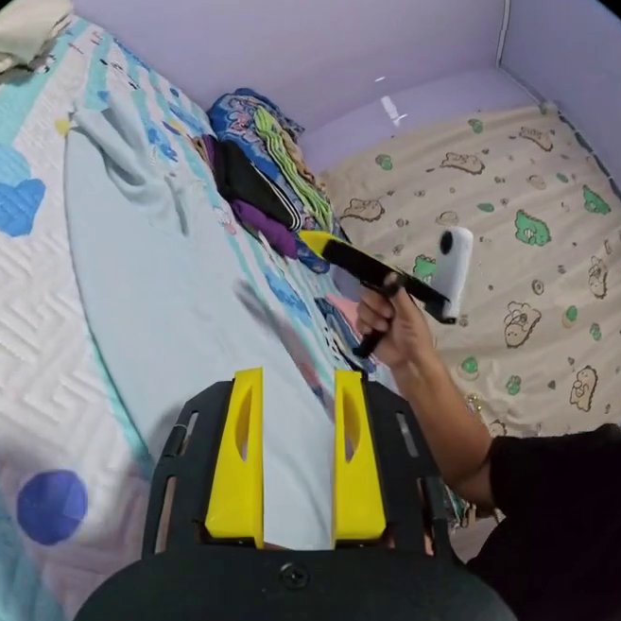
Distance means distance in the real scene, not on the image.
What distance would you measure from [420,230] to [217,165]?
1.16 metres

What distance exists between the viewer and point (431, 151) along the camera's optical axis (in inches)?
60.35

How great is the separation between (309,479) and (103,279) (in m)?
0.34

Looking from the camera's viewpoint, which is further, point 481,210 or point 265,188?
point 481,210

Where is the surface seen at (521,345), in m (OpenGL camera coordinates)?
(1.230, -0.135, -1.264)

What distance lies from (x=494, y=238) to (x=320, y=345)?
1.29 meters

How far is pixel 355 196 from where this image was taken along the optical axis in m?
1.65

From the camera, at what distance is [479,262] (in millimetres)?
1368

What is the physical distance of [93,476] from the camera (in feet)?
0.34

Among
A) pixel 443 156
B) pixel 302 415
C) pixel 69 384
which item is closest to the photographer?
pixel 69 384

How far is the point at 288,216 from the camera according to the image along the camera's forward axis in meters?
0.91

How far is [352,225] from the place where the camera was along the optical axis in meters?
1.61

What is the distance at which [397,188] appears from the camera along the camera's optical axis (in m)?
1.56

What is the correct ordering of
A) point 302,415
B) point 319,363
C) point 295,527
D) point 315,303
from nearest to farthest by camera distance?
point 295,527 → point 302,415 → point 319,363 → point 315,303

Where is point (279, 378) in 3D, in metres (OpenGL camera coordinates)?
(-0.049, -0.106, -0.409)

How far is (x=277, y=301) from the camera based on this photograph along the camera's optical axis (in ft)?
2.18

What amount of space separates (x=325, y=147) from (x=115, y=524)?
7.043ft

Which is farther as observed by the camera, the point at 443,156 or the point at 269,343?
the point at 443,156

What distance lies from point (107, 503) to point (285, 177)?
52.70 inches

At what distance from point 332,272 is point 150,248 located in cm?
146.6

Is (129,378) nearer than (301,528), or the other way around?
(129,378)

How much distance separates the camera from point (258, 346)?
1.359 feet

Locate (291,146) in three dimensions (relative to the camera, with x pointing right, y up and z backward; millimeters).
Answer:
(-103, 982, -1460)
